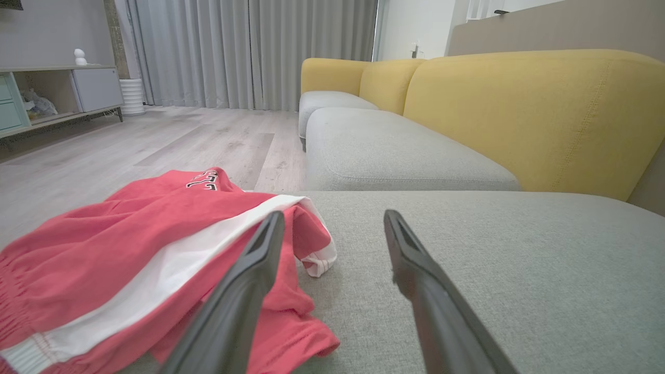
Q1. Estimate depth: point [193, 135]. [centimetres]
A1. ~205.1 centimetres.

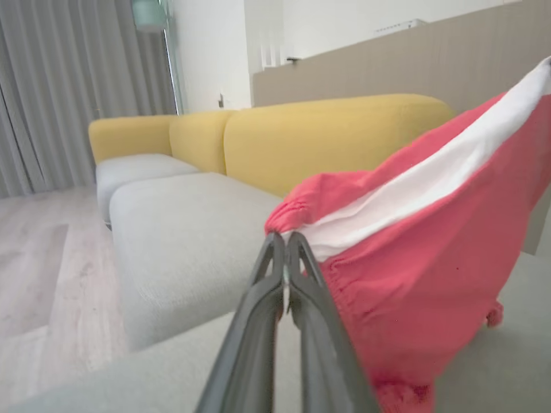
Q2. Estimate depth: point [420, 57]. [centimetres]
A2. ~88.7 centimetres.

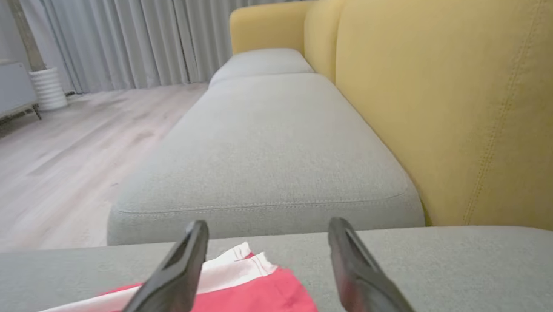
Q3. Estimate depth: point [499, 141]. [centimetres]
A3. ~41.2 centimetres.

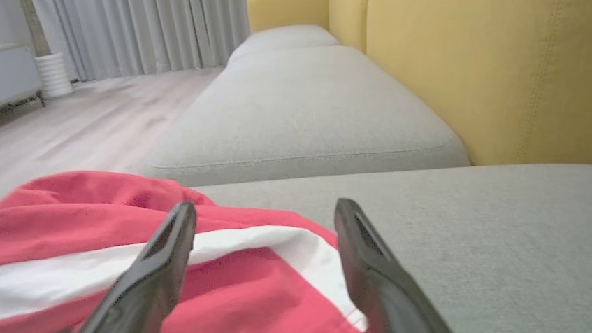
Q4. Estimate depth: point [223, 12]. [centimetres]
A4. ~333.8 centimetres.

